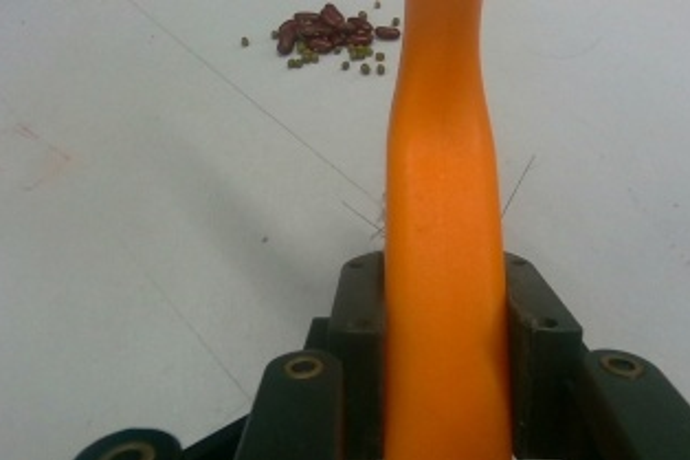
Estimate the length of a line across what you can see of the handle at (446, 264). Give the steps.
Real size ≈ 2.2 cm
Edges: (385, 264), (504, 264)
Size in pixels = 504 - 385 = 119 px
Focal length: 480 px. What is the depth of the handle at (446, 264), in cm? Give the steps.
Depth = focal length × real size / size in pixels = 480 × 2.2 / 119 = 8.9 cm
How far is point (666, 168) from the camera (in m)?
0.226
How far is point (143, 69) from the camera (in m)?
0.257
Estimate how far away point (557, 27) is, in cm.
28.0
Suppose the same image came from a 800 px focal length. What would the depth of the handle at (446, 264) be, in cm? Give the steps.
Depth = focal length × real size / size in pixels = 800 × 2.2 / 119 = 14.8 cm
